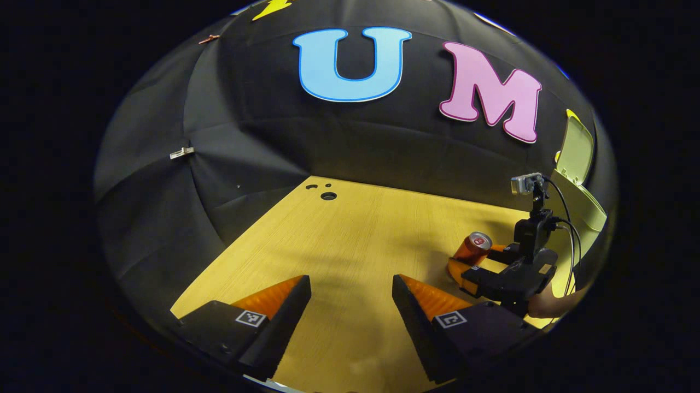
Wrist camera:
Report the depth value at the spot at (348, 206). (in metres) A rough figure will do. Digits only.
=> 0.54
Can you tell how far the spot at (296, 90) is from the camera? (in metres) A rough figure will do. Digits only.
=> 0.40
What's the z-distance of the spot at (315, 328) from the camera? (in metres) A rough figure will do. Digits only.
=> 0.21
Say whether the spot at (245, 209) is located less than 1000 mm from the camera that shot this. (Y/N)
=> Y.
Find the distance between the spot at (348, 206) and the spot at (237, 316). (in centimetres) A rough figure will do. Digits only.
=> 49
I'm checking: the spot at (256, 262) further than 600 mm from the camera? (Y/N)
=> N.
